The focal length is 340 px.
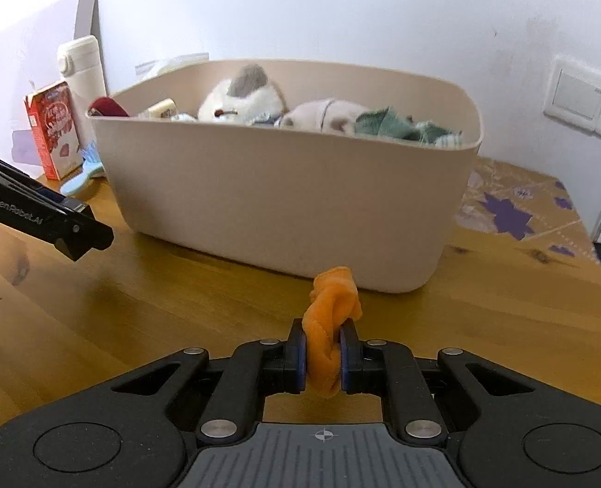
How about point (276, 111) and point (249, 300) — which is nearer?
point (249, 300)

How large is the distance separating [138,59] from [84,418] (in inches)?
26.03

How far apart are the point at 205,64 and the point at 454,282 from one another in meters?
0.34

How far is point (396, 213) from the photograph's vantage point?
17.4 centimetres

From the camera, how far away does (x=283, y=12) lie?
396 millimetres

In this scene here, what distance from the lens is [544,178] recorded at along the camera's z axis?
1.207 ft

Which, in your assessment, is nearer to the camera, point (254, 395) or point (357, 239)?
point (254, 395)

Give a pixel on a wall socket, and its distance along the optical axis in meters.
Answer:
(596, 101), 0.292 meters

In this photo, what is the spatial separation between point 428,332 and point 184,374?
166 millimetres

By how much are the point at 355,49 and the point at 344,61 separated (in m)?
0.02

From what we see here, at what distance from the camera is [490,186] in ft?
1.11

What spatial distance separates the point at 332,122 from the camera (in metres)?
0.21

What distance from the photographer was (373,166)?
15.9 cm

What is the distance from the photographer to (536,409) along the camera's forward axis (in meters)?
0.05

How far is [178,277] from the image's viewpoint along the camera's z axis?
0.24m

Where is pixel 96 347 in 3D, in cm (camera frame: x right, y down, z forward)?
(-13.7, 6.8, 19.2)

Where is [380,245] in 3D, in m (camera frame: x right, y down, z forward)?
(0.045, 0.001, 0.192)

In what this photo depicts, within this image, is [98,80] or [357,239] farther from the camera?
[98,80]
